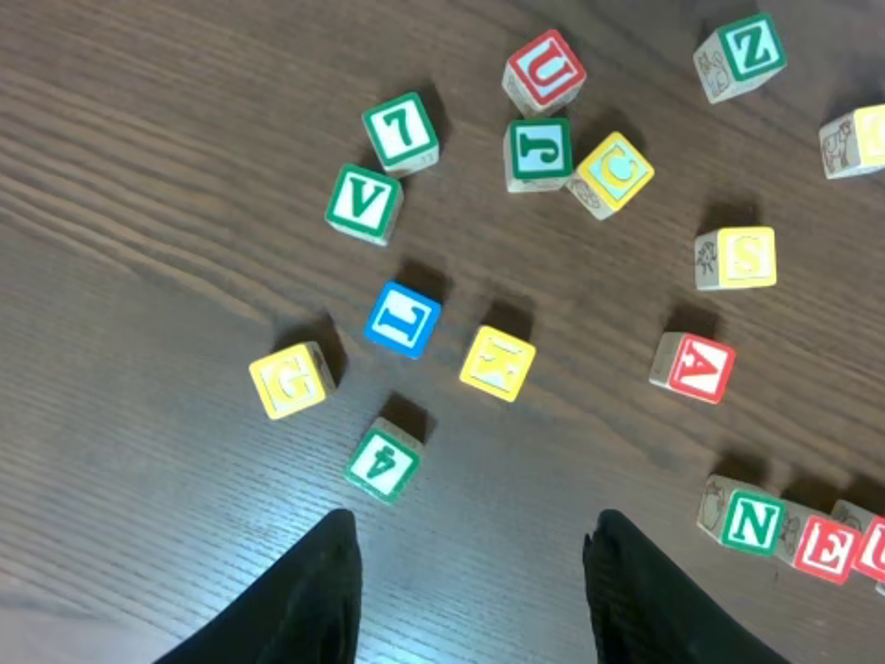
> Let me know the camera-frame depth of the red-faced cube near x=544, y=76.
29.8 cm.
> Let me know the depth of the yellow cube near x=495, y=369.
30.0 cm.
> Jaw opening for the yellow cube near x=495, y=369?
3.0 cm.
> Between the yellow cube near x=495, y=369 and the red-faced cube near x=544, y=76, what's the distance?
14.8 cm.
